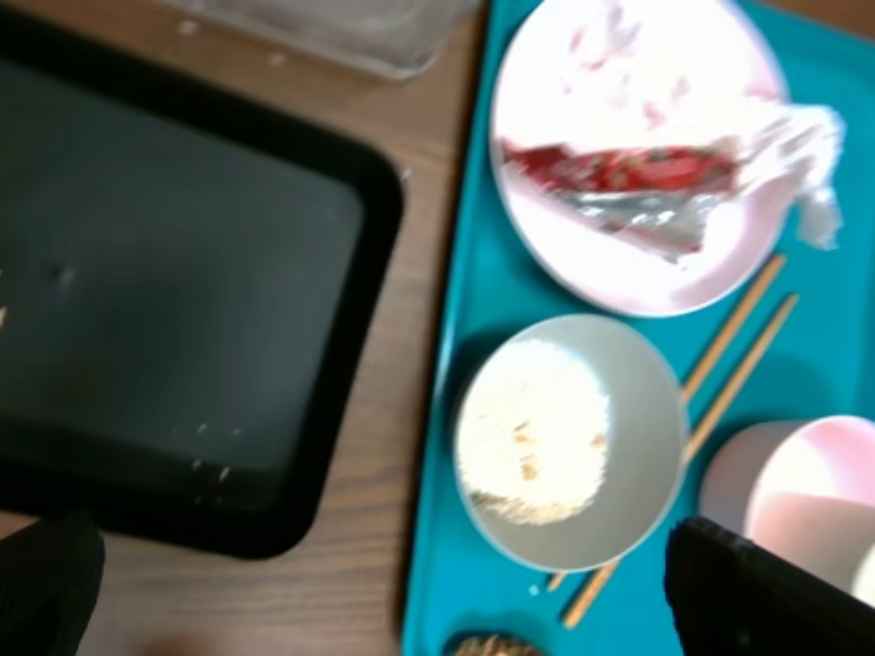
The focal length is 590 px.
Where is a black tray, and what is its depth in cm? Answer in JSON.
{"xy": [42, 181], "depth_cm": 25.7}
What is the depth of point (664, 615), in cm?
34.5
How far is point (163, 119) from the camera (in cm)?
27.0
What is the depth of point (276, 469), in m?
0.286
